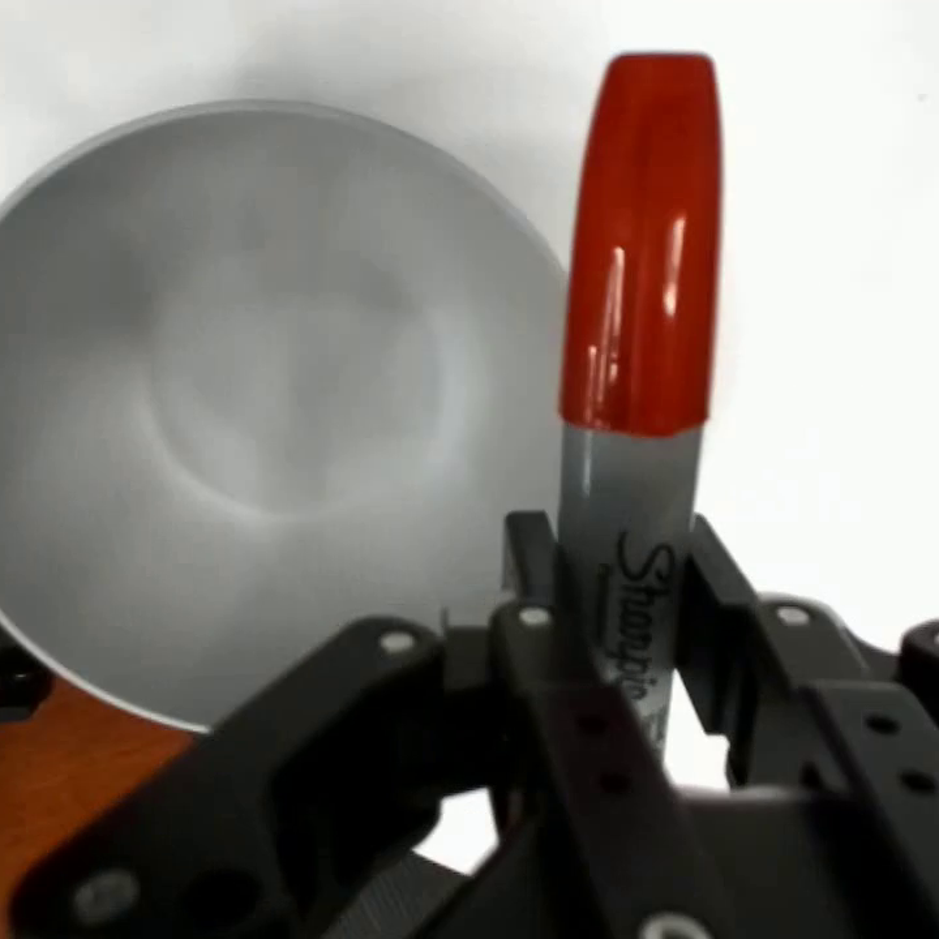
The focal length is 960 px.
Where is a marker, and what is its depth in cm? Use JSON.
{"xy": [646, 226], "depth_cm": 13.1}
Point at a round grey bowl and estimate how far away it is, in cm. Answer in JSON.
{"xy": [240, 432], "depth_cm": 30.1}
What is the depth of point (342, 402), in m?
0.30
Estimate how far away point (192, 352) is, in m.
0.29
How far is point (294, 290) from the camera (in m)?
0.28
